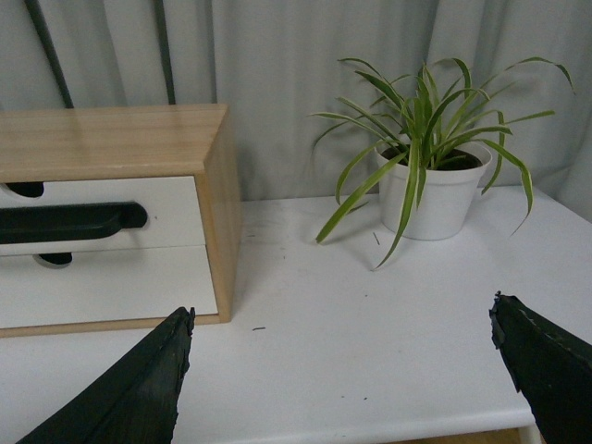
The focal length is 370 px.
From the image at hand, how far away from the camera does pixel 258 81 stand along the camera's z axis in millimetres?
617

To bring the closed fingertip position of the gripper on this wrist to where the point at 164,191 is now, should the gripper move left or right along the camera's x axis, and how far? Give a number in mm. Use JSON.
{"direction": "left", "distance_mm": 136}

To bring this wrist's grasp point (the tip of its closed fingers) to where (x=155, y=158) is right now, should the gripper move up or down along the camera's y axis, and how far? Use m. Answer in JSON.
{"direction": "up", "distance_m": 0.088}

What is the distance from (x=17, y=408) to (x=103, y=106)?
465 millimetres

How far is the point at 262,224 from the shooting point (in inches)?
26.26

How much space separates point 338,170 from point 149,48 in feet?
1.265

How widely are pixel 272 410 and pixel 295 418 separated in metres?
0.024

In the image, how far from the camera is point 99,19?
0.556 metres

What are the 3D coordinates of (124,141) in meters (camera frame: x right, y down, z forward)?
(-0.192, -0.095, 0.408)

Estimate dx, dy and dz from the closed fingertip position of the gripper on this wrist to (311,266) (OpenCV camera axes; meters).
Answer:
(0.015, 0.039, 0.457)

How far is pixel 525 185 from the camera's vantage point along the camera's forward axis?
16.24 inches

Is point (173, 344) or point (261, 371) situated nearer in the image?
point (173, 344)

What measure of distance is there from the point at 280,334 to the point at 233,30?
1.509ft

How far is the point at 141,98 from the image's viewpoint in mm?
609

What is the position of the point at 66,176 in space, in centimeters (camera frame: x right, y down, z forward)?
(-21.4, -4.7, 34.0)

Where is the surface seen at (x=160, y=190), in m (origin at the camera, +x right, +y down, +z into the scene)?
(-0.132, -0.035, 0.356)

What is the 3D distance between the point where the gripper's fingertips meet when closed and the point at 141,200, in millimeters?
309

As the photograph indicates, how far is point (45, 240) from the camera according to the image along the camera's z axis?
0.340 m

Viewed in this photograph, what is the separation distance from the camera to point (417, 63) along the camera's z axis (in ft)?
2.054

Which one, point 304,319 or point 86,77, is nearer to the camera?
point 304,319

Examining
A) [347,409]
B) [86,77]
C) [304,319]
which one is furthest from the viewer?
[86,77]

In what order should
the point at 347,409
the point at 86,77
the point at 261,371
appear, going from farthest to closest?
the point at 86,77, the point at 261,371, the point at 347,409

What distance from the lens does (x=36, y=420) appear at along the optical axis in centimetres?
35.1

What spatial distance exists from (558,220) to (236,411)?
25.11 inches

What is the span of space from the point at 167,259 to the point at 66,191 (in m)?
0.118

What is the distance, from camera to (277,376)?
0.390 metres

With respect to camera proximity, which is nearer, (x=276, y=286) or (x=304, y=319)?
(x=304, y=319)
